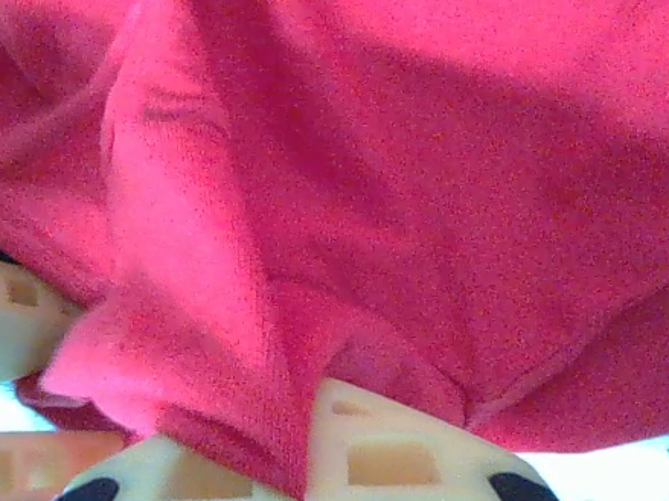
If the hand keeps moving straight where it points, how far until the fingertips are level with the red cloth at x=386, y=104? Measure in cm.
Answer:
8.8 centimetres
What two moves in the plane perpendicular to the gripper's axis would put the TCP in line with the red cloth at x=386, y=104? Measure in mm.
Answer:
right: 25 millimetres, up: 21 millimetres
